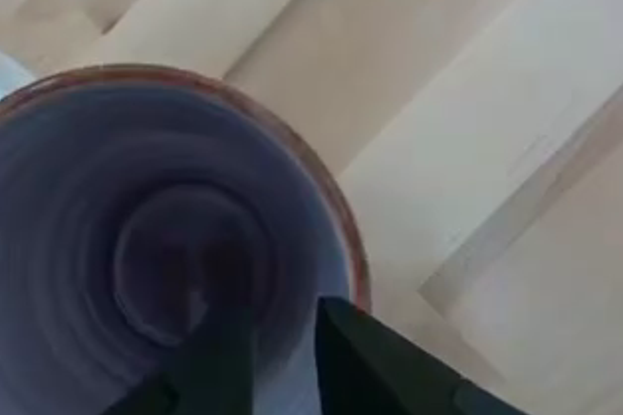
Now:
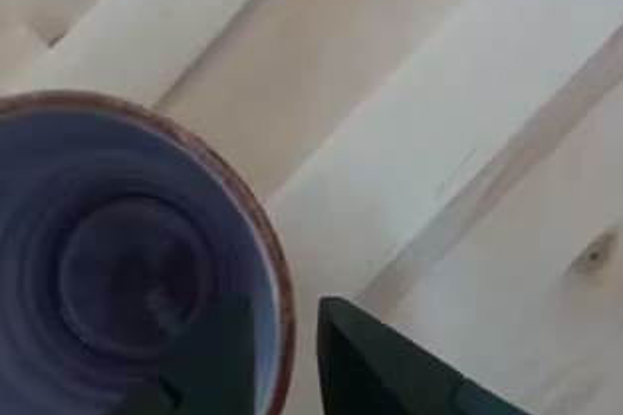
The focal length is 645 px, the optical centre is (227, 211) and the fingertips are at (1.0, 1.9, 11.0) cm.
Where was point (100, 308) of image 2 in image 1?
[155, 298]
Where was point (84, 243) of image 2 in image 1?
[140, 230]
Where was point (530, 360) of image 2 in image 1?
[604, 359]
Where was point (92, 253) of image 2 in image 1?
[148, 241]
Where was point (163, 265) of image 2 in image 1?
[219, 254]
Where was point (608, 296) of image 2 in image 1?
out of view
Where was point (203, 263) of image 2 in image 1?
[261, 252]
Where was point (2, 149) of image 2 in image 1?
[63, 128]
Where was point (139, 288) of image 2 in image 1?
[195, 279]
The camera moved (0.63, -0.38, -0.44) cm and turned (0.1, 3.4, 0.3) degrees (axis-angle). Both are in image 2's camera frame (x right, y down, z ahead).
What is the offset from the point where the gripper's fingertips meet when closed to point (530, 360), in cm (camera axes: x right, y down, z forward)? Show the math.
In image 1: (604, 359)
Lens distortion: small
Corrected for the turn = (604, 359) rotated by (-0.1, -3.4, -0.3) degrees = (555, 354)
Parallax in x = 555 - 530 = 25 px
Pixels from centre = 555 - 227 = 328 px
Depth = (focal length * move right - pixels from centre * move ahead) / parallax = (645 * 0.63 - 328 * (-0.44)) / 25 = (406.35 - (-144.32)) / 25 = 550.67 / 25 = 22.0 cm
Right of the camera = (x - centre x) * depth / focal length = (530 - 227) * 22.0 / 645 = 10.3 cm
Down from the camera = (y - centre y) * depth / focal length = (360 - 211) * 22.0 / 645 = 5.1 cm
Offset = (right, down, depth) - fingertips = (10.3, 5.1, 22.0) - (1.0, 1.9, 11.0) = (9.3, 3.2, 11.0) cm
Would closing now pinch that exact spot? no
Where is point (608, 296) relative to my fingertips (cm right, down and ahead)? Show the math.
In image 1: out of view, so can't triangulate
Depth ≈ 21.1 cm
Right of the camera = (x - centre x) * depth / focal length = (608 - 227) * 21.1 / 645 = 12.5 cm
Down from the camera = (y - centre y) * depth / focal length = (296 - 211) * 21.1 / 645 = 2.8 cm
Offset = (right, down, depth) - fingertips = (12.5, 2.8, 21.1) - (1.0, 1.9, 11.0) = (11.5, 0.9, 10.1) cm
Would closing now pinch that exact spot? no
